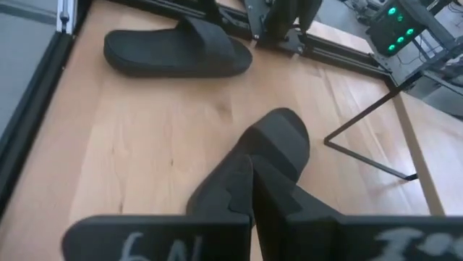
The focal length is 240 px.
**I need the length of the shelved black slide at pixel (x=190, y=51).**
22.7 centimeters, roughly.

**I want to know how far the strap is from the camera.**
Maybe 36.3 centimeters.

**Compute the depth of the shelved black slide at pixel (x=190, y=51) in camera coordinates.**
36.0 centimeters or so.

